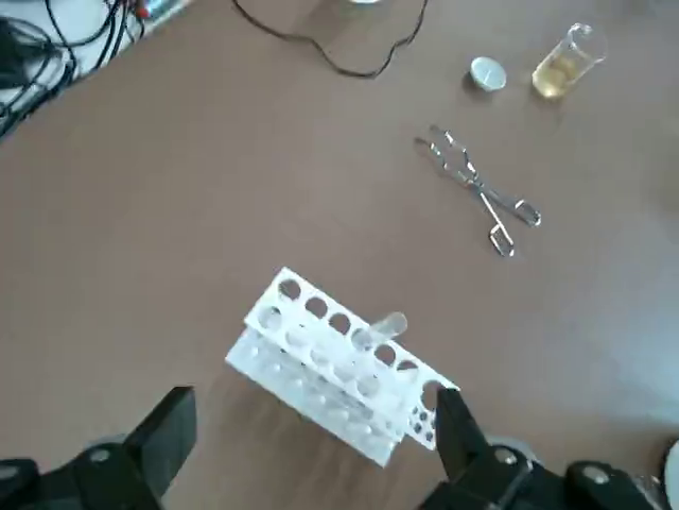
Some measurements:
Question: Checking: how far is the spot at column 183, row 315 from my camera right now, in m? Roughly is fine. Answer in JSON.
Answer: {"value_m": 0.47}

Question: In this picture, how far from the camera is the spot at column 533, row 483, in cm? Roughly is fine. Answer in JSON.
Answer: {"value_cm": 9}

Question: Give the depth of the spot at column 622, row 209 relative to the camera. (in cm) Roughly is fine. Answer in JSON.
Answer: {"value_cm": 71}

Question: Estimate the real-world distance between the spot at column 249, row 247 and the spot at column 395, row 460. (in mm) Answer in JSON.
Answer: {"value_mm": 309}

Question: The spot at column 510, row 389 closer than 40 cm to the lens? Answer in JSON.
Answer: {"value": false}

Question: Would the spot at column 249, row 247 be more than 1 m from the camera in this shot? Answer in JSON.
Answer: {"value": false}

